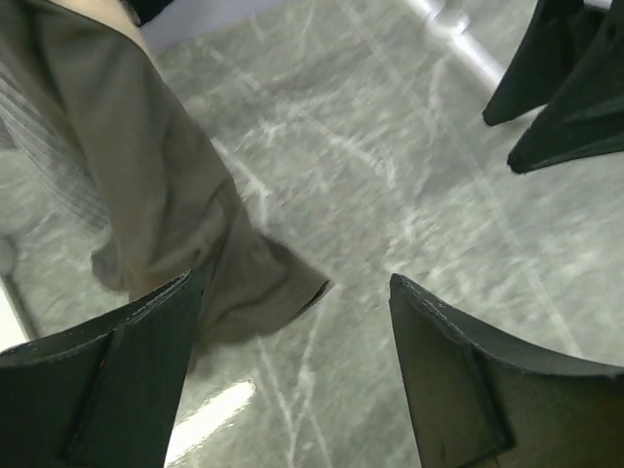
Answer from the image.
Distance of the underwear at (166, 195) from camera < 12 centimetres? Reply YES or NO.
NO
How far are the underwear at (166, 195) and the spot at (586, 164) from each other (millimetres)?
about 502 millimetres
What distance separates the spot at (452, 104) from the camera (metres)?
about 0.499 metres
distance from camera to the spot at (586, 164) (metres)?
about 0.471 metres
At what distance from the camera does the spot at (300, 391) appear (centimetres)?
about 33.1 centimetres
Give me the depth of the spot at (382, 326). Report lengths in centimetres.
about 36.1 centimetres
